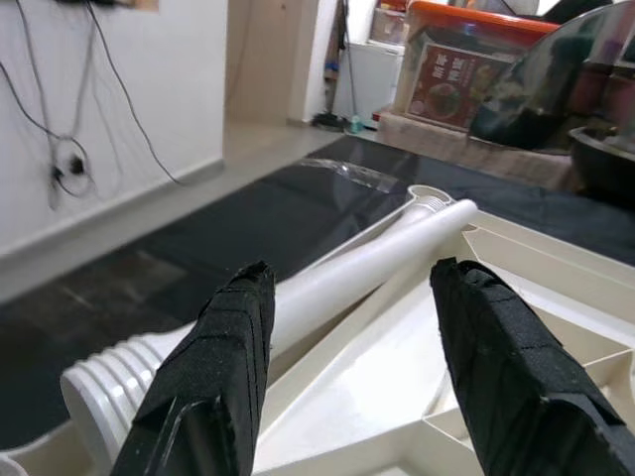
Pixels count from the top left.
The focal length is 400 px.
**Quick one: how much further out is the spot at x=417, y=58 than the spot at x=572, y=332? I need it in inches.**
31.5 in

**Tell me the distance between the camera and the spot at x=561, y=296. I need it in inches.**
15.1 in

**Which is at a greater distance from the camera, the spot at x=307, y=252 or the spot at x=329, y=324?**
the spot at x=307, y=252

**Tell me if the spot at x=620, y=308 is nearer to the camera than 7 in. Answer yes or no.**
no

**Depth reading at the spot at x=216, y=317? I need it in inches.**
3.0 in

